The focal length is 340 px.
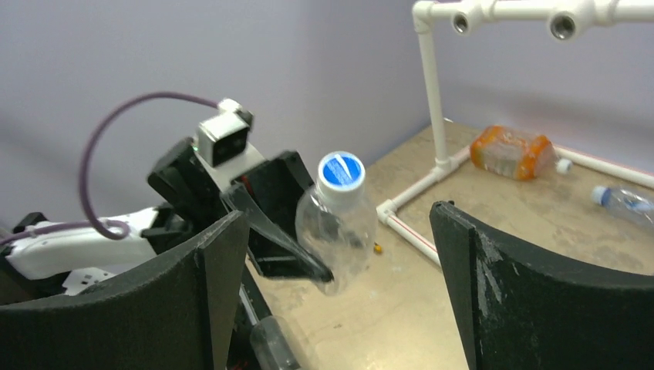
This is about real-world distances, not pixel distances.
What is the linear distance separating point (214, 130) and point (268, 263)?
132 millimetres

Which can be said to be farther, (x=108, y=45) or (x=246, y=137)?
(x=108, y=45)

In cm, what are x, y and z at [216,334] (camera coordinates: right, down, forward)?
(-3.9, 4.8, 11.0)

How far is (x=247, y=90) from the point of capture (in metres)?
0.706

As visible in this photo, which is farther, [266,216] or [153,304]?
[266,216]

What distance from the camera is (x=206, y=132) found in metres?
0.303

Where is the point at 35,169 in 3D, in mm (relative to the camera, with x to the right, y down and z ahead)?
(-515, -33, 572)

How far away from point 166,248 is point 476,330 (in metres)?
0.352

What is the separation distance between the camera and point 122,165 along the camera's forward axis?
63.1 centimetres

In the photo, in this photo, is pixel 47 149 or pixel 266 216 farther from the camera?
pixel 47 149

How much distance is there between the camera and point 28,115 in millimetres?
548

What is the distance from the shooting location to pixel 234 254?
131 millimetres

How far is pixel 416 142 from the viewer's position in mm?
973

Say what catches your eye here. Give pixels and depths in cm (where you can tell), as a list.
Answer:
- orange bottle (513, 152)
- held bottle (339, 220): 23.3 cm

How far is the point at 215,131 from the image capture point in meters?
0.305

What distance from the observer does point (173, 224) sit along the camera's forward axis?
367 mm

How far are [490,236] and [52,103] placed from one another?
71.4 cm

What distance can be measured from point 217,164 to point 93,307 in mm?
273
